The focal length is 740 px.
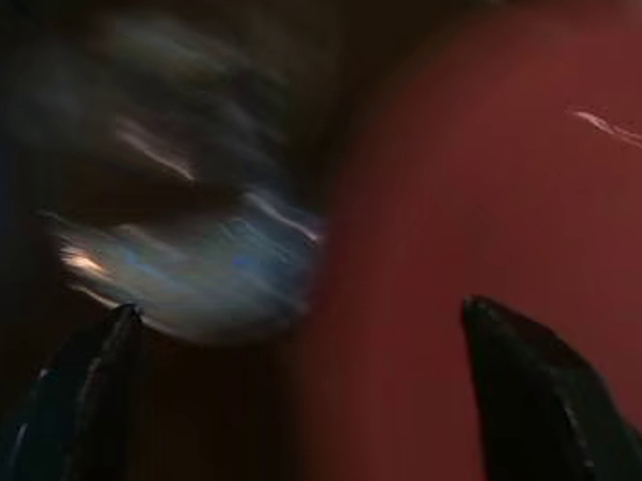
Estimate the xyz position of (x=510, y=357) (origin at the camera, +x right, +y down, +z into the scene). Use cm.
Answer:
(2.4, 1.5, 9.6)

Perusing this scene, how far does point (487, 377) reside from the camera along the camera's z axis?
4.03 inches

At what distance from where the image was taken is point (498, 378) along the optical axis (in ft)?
0.32

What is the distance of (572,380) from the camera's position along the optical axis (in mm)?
86

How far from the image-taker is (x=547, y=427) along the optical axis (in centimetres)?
8.4

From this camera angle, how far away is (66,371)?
0.275 ft

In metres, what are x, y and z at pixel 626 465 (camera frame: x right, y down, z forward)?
(0.031, 0.023, 0.077)

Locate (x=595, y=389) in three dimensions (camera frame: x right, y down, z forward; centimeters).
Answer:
(3.1, 1.7, 8.6)

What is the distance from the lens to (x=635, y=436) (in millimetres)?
81

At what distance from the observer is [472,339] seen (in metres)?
0.11

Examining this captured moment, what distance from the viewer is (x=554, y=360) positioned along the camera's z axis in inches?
3.55

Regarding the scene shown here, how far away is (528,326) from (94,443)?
0.193 ft

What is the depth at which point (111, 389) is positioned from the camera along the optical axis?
85 millimetres
